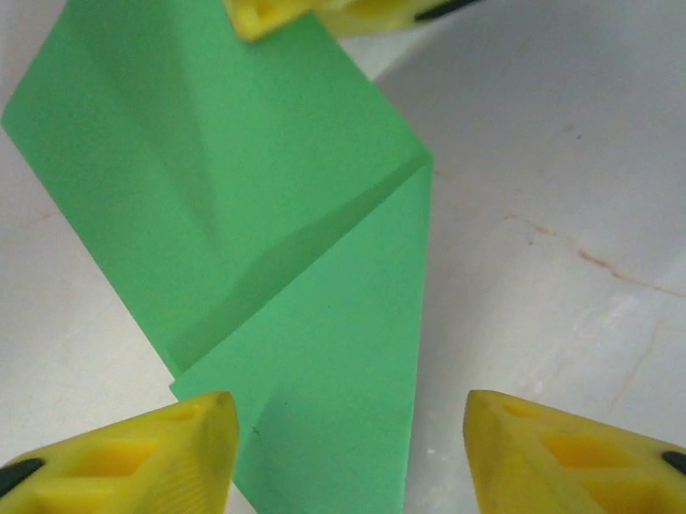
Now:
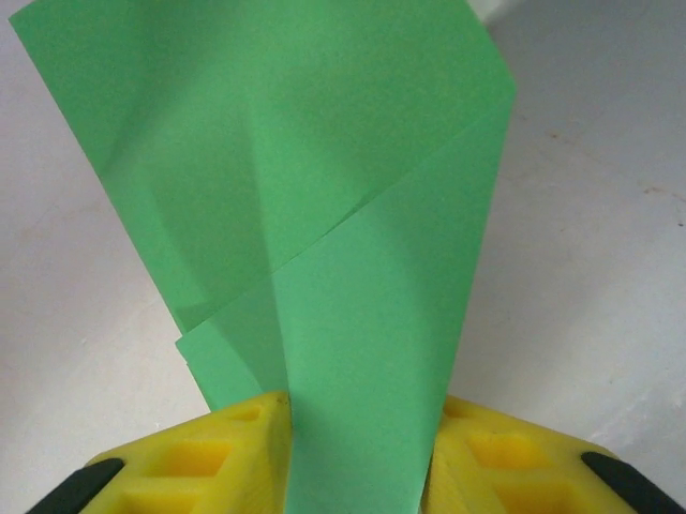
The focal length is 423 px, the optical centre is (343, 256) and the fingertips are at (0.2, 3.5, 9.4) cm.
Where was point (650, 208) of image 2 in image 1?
[509, 230]
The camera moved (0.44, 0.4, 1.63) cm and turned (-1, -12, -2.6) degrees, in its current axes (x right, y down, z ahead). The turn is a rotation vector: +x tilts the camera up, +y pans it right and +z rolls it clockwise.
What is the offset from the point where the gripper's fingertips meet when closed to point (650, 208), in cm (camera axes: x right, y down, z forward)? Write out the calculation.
Same point in image 1: (509, 230)
Lens distortion: small, but there's too little parallax to triangulate reliably
Depth by eye ≈ 9.7 cm
Right of the camera = (x - centre x) × depth / focal length = (650 - 343) × 9.7 / 423 = 7.0 cm
Down from the camera = (y - centre y) × depth / focal length = (208 - 256) × 9.7 / 423 = -1.1 cm
From the fingertips = (right, down, depth) - fingertips = (7.0, -1.1, 9.7) - (0.2, 3.5, 9.4) = (6.8, -4.6, 0.3) cm
Would the fingertips close on that exact spot? no
